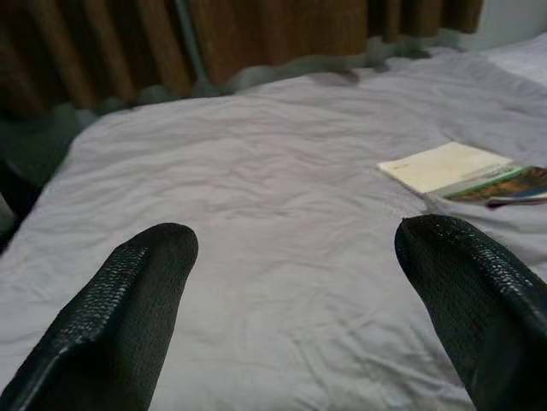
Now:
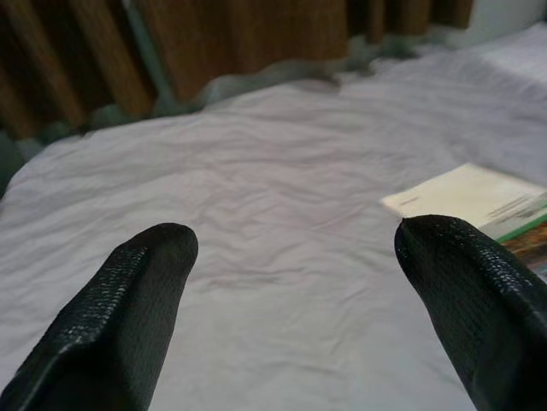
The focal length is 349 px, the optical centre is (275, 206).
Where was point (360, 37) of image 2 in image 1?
[378, 37]
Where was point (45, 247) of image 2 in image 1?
[105, 187]
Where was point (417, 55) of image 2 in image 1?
[428, 55]
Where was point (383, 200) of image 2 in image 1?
[379, 165]
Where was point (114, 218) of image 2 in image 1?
[160, 170]
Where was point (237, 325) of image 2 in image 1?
[255, 240]
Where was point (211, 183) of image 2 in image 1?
[239, 148]
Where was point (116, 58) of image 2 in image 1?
[166, 44]
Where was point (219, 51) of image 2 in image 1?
[251, 44]
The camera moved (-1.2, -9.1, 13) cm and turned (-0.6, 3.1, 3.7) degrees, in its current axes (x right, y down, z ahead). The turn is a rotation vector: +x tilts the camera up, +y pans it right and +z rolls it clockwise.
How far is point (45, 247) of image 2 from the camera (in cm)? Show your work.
Match in image 1: (105, 187)
Lens distortion: small
Without the rotation = (105, 187) rotated by (0.6, -3.1, -3.7) degrees = (80, 195)
Parallax in y = 195 - 247 = -52 px
Pixels from centre = 195 - 206 = -11 px
Depth = (focal length · move down - pixels from centre · move ahead) / parallax = (349 · (-9.1) - (-11) · 13) / (-52) = (-3175.9 - (-143)) / (-52) = -3032.9 / (-52) = 58.3 cm
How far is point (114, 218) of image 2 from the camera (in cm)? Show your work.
Match in image 1: (160, 170)
Lens distortion: small
Without the rotation = (160, 170) rotated by (0.6, -3.1, -3.7) degrees = (136, 174)
Parallax in y = 174 - 218 = -44 px
Pixels from centre = 174 - 206 = -32 px
Depth = (focal length · move down - pixels from centre · move ahead) / parallax = (349 · (-9.1) - (-32) · 13) / (-44) = (-3175.9 - (-416)) / (-44) = -2759.9 / (-44) = 62.7 cm
